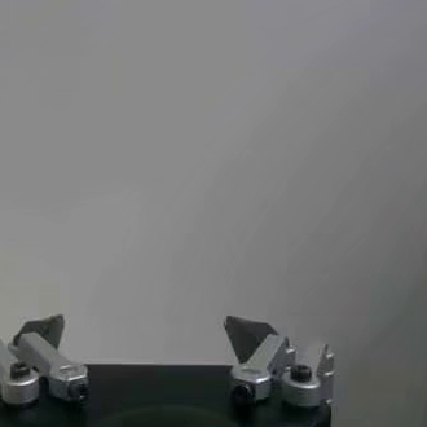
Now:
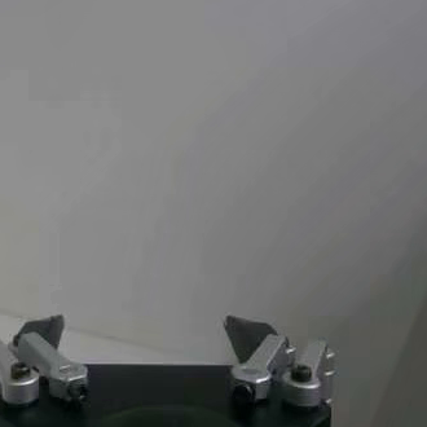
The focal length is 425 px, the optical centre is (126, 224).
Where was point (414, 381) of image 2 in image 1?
out of view
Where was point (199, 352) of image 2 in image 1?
hidden
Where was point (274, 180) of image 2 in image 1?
[290, 214]
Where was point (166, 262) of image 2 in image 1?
[200, 304]
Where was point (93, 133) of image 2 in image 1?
[114, 197]
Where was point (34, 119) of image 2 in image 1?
[57, 193]
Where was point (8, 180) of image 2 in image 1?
[41, 252]
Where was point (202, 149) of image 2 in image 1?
[217, 196]
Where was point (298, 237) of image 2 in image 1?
[321, 263]
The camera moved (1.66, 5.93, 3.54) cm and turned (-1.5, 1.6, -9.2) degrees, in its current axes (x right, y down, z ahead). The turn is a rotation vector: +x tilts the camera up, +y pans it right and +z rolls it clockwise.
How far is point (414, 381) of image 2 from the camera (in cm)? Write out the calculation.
Match in image 1: out of view, so can't triangulate
Estimated depth ≈ 55.4 cm
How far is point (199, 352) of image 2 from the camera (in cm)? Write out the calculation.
Match in image 1: hidden, so can't triangulate
Estimated depth ≈ 57.5 cm
